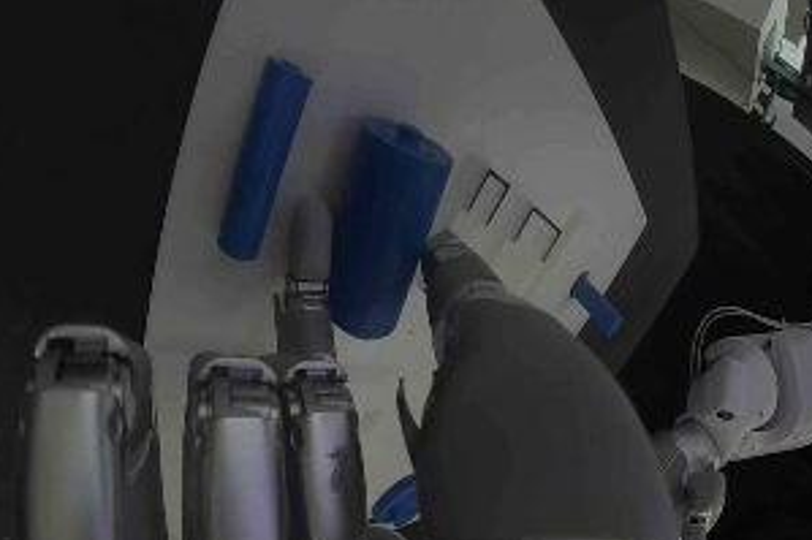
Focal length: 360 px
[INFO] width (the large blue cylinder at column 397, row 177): 3.0 cm
